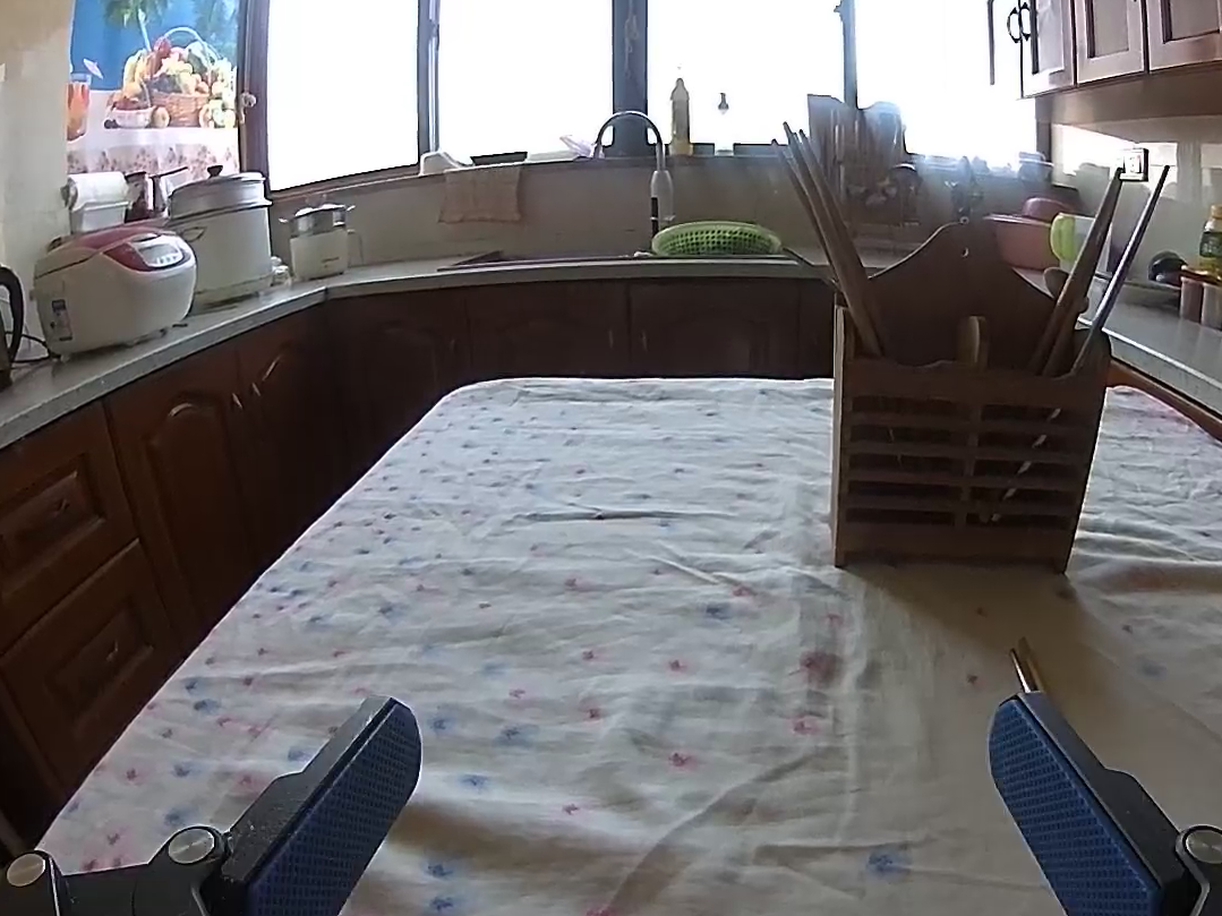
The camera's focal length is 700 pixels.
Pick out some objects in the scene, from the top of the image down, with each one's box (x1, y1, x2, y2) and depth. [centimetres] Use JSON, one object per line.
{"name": "metal faucet", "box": [590, 110, 675, 238], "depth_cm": 167.6}
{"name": "pink towel", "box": [439, 164, 522, 223], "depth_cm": 178.4}
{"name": "white rice cooker", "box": [169, 166, 273, 311], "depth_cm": 121.0}
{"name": "chopstick", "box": [1031, 166, 1123, 374], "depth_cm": 35.4}
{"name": "green plastic basket", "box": [651, 221, 783, 257], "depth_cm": 144.8}
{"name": "wooden utensil holder", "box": [831, 309, 1111, 571], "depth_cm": 34.8}

